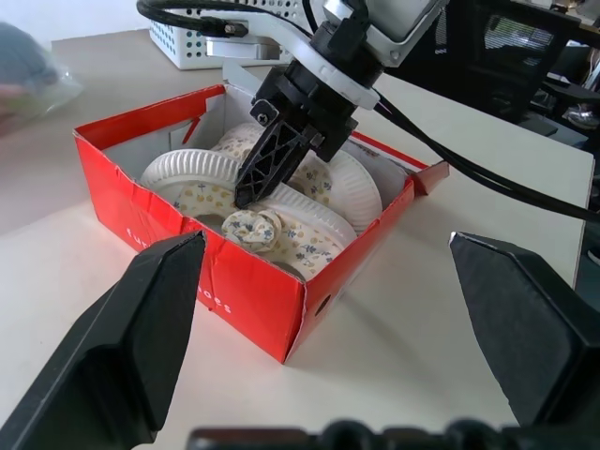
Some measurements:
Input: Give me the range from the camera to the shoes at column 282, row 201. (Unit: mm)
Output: Close to 259 mm.
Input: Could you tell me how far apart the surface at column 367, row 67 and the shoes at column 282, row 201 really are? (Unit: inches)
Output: Just about 4.0 in.
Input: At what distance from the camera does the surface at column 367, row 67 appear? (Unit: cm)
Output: 21.2 cm, roughly.
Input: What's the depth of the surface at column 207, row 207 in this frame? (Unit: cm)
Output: Maybe 26.9 cm.
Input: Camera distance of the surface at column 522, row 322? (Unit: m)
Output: Looks like 0.071 m.
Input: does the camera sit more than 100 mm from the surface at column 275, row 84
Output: yes
